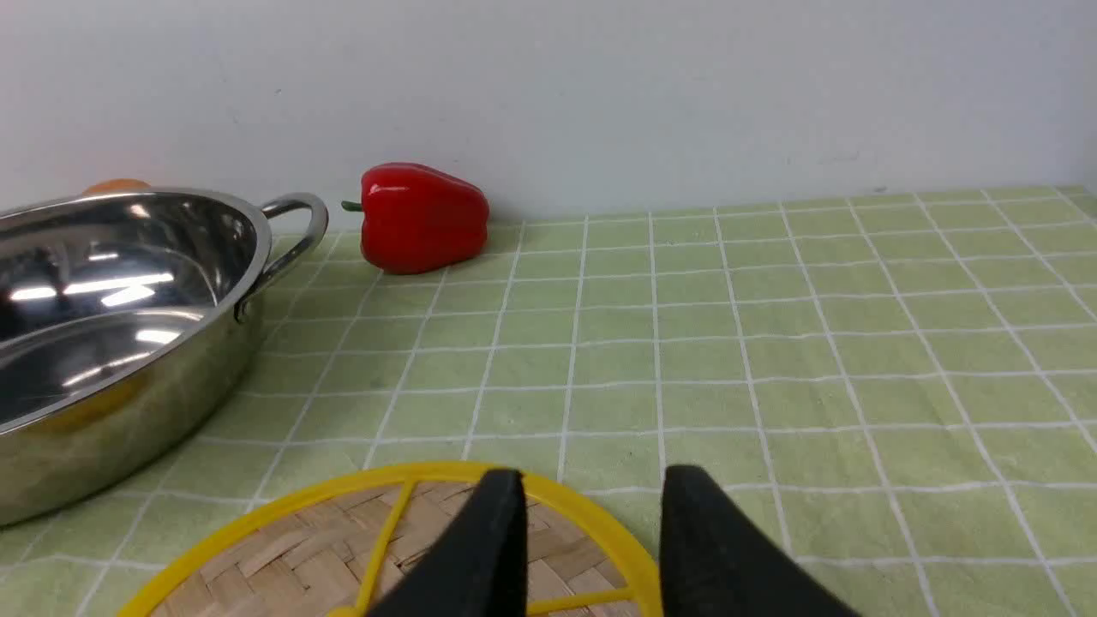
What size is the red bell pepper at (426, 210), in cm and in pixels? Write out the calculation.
Physical size ≈ 8.5 cm
Opposite edges: (361, 231), (482, 193)
Apparent size = √((482 - 361)² + (231 - 193)²) = 127 px
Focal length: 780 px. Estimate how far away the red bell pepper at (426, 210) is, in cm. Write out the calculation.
Depth = focal length × physical size / apparent size = 780 × 8.5 / 127 = 52.2 cm
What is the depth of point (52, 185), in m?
0.60
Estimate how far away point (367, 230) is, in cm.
49.0
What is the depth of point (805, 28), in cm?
48.1
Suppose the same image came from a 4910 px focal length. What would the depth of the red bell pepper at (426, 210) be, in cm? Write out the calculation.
Depth = focal length × physical size / apparent size = 4910 × 8.5 / 127 = 328.6 cm
